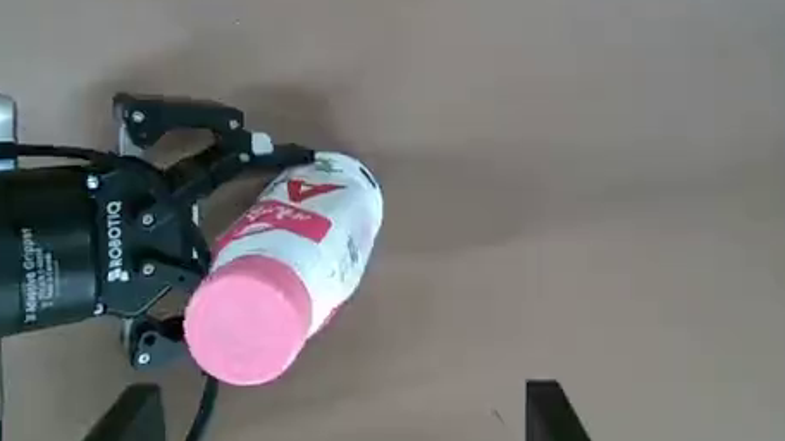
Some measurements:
how far do the fingers have to go forward to get to the cap
In m, please.
0.049 meters
Verify: TCP axis passes within 0.023 meters of the cap. (yes/no)
No
